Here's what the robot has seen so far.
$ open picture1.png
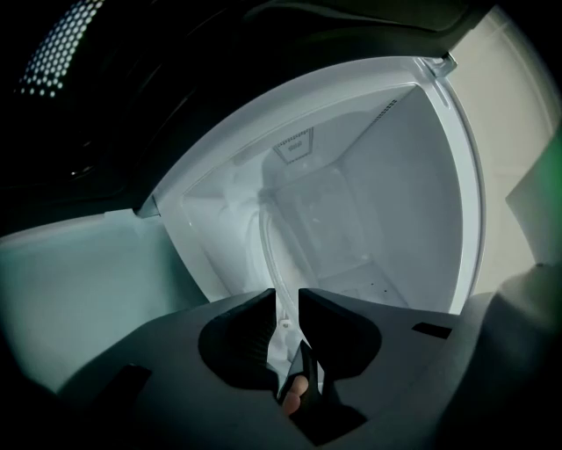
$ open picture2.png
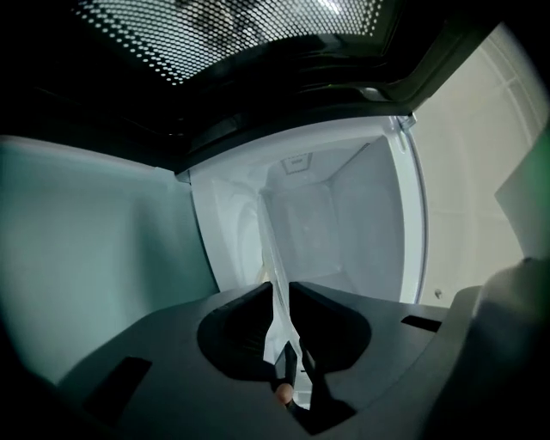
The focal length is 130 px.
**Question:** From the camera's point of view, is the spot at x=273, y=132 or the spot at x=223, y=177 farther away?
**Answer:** That would be the spot at x=223, y=177.

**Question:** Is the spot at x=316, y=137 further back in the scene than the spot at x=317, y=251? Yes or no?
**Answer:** No.

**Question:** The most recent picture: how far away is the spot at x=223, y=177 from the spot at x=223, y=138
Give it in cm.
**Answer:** Just about 4.9cm.

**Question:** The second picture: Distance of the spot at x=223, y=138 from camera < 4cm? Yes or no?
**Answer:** No.

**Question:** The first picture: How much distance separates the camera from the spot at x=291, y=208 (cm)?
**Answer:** Close to 32.7cm.

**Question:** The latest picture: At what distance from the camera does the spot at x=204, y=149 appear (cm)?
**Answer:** About 8.9cm.

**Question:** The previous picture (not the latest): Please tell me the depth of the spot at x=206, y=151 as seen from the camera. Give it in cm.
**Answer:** I'd estimate 6.1cm.

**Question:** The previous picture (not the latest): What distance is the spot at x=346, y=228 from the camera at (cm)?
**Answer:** Depth: 31.3cm.

